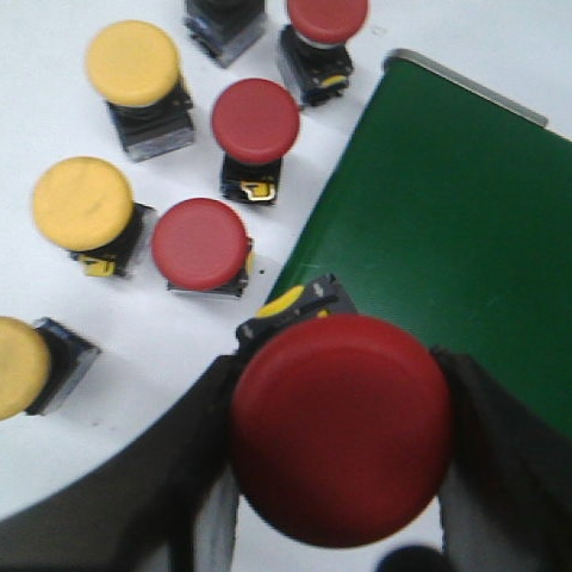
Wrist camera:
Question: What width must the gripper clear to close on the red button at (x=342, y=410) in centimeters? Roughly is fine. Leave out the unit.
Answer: 4

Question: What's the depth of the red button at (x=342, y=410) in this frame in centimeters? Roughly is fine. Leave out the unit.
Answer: 10

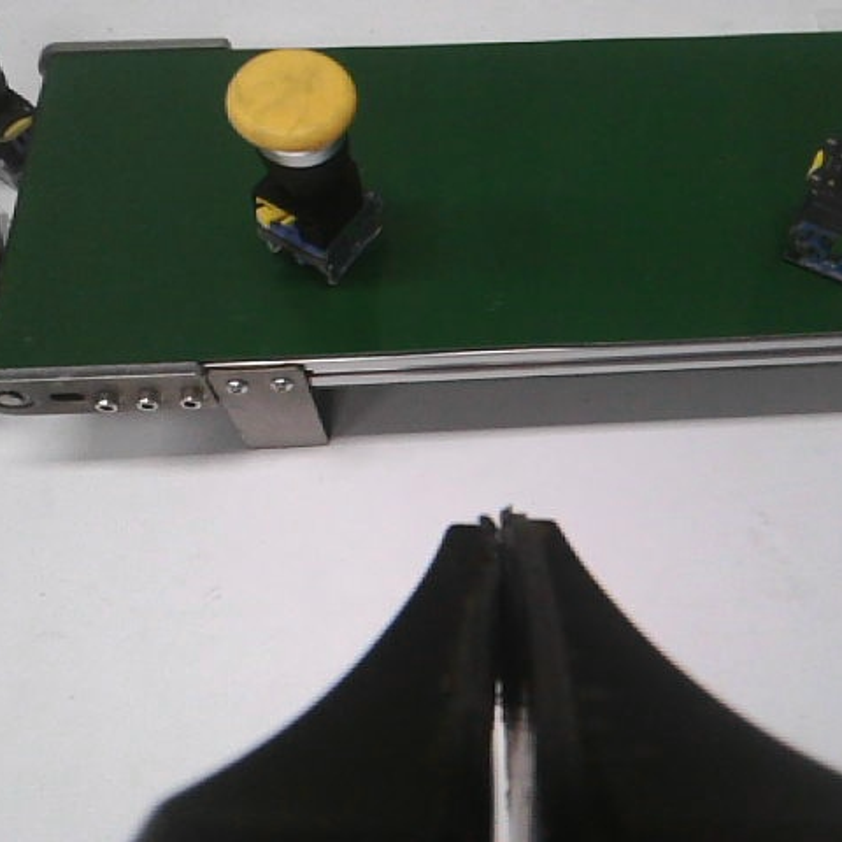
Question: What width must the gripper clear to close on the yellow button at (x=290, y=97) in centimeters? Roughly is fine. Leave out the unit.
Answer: 4

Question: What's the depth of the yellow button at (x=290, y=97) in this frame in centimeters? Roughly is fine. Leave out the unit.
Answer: 26

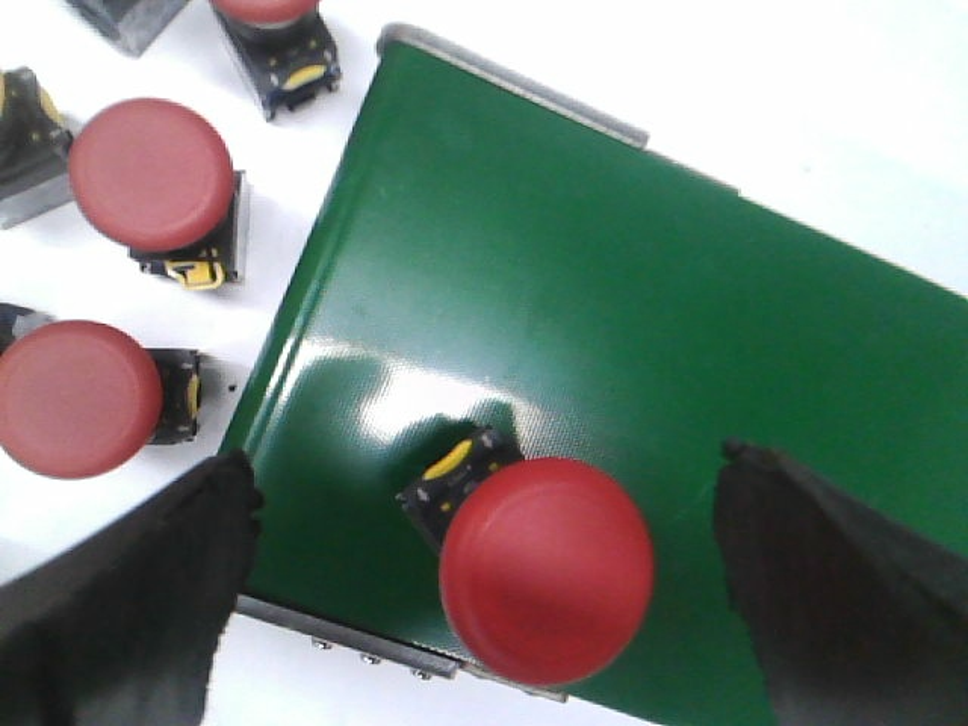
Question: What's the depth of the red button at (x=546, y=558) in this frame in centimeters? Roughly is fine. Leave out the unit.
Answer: 13

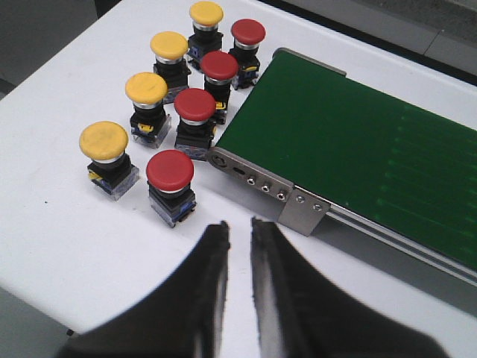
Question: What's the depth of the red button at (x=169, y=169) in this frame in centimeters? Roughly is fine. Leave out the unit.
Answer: 30

